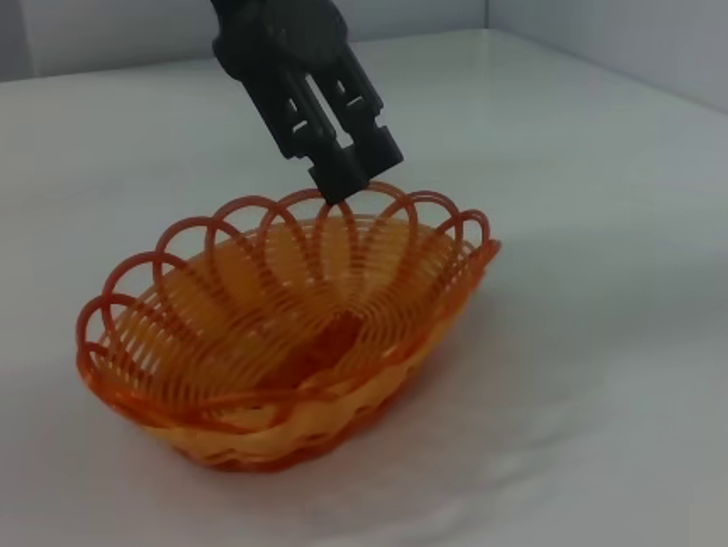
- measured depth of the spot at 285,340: 414 mm.
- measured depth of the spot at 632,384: 381 mm.
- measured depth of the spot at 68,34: 824 mm.
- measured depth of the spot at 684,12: 694 mm.
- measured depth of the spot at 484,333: 420 mm.
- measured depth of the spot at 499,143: 640 mm.
